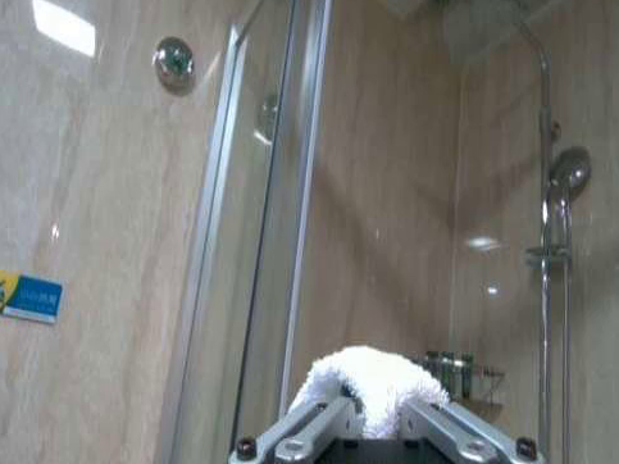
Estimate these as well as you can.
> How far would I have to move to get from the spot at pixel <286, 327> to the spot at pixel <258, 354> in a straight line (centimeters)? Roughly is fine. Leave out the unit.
5
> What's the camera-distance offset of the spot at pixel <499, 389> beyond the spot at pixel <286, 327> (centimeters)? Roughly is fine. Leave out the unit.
50
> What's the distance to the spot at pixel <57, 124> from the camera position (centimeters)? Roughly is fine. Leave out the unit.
90
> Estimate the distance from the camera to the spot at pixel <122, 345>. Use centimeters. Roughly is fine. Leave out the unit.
89
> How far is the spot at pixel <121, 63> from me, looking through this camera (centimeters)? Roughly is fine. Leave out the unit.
97
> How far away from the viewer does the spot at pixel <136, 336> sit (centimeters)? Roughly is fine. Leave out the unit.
90
